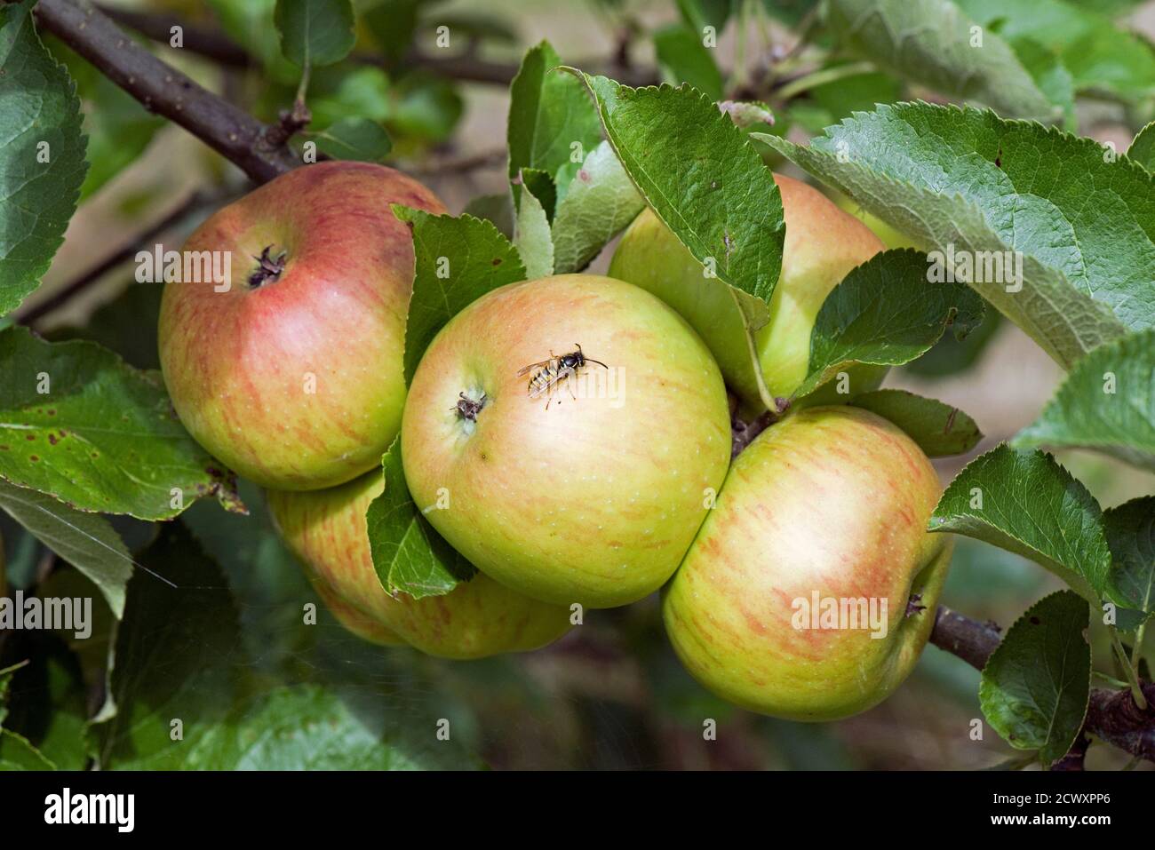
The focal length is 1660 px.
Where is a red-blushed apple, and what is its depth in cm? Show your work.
Position in the image: (567, 439)
Edges: (493, 291), (646, 593)
Span in the image = √((646 − 493)² + (593 − 291)²) = 339 px
Actual span ≈ 7.0 cm
Depth = focal length × actual span / span in the image = 1660 × 7.0 / 339 = 34.3 cm
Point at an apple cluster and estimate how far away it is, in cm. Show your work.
Position in the image: (564, 445)
Edges: (165, 300), (939, 583)
Span in the image = √((939 − 165)² + (583 − 300)²) = 824 px
Actual span ≈ 17.5 cm
Depth = focal length × actual span / span in the image = 1660 × 17.5 / 824 = 35.3 cm
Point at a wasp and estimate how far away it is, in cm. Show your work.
Position in the image: (555, 373)
Edges: (527, 388), (592, 357)
Span in the image = √((592 − 527)² + (388 − 357)²) = 72 px
Actual span ≈ 1.5 cm
Depth = focal length × actual span / span in the image = 1660 × 1.5 / 72 = 34.6 cm
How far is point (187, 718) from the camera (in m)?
0.439
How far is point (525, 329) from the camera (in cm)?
34.5
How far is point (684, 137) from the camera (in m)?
0.339
